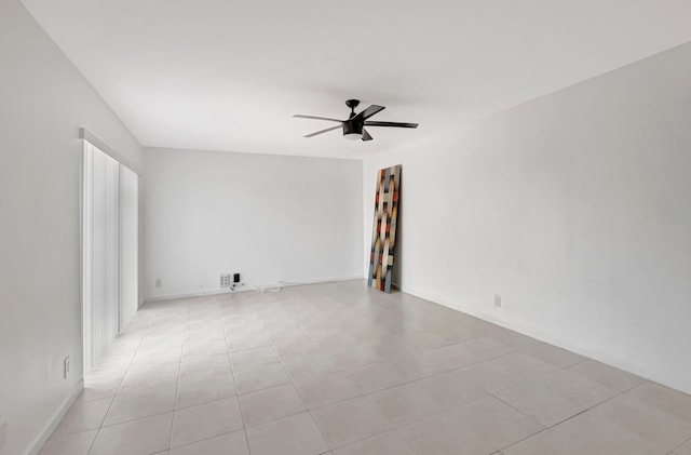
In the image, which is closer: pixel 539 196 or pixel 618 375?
pixel 618 375

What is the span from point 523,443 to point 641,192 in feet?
7.09

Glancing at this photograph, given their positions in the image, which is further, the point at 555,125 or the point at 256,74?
the point at 555,125

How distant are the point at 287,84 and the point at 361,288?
388 cm

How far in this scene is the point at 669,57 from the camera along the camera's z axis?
7.71 ft

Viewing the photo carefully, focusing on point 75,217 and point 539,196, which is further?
point 539,196

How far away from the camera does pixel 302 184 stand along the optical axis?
6.02m

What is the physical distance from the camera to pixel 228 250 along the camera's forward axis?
5477mm

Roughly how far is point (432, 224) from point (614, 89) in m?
2.57

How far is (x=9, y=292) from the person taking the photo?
1.56 m

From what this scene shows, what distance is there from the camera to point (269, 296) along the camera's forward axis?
5.22m

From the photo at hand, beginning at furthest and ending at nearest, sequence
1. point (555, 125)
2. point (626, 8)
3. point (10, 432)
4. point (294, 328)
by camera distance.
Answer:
point (294, 328) > point (555, 125) > point (626, 8) > point (10, 432)

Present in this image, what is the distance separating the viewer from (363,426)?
6.44 ft

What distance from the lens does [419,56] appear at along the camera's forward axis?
7.75 feet

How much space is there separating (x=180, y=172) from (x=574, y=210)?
5.41 m

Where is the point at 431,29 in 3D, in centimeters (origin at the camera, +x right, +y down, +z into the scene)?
(55, -128, 202)

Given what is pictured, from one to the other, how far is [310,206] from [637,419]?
5.09 meters

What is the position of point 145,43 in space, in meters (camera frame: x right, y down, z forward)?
(-1.37, -1.25, 2.13)

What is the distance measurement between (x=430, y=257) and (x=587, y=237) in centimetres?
219

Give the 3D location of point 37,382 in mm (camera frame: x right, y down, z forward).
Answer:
(-1758, 881, 1784)

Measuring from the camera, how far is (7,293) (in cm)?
154

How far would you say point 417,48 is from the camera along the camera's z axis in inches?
88.2

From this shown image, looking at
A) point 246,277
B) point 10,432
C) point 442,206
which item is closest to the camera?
point 10,432
